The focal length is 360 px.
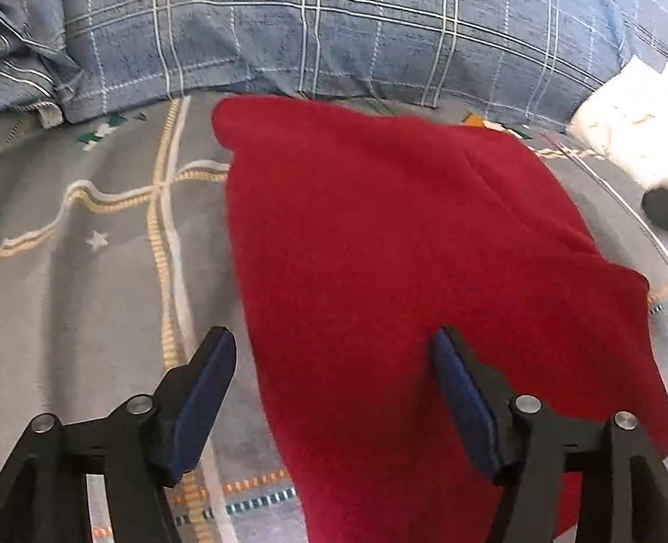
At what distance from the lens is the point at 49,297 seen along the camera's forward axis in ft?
0.489

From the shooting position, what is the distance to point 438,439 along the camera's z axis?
0.343 feet

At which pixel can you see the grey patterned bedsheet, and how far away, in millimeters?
[45, 265], 157 millimeters

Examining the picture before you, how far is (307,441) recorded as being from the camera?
10.2 cm

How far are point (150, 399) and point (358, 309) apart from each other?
72mm

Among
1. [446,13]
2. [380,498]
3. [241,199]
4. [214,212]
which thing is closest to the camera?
[380,498]

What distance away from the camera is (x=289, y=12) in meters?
0.274

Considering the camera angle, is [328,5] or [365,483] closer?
[365,483]

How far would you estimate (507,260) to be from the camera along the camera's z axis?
137mm

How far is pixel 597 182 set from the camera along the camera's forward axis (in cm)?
31.8

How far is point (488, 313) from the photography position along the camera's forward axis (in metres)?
0.123

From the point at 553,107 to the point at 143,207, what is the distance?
49.7cm

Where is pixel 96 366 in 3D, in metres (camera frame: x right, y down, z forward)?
(-0.118, 0.050, 0.149)

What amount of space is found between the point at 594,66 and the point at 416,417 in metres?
0.520

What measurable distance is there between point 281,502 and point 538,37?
0.504m

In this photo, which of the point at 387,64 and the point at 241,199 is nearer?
the point at 241,199

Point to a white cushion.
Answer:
[663,134]

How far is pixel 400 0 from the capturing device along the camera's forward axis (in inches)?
11.18

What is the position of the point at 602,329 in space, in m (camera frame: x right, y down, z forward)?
(0.108, 0.026, 0.116)

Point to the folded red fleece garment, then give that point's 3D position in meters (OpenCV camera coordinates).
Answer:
(410, 288), at (0.027, 0.006, 0.126)
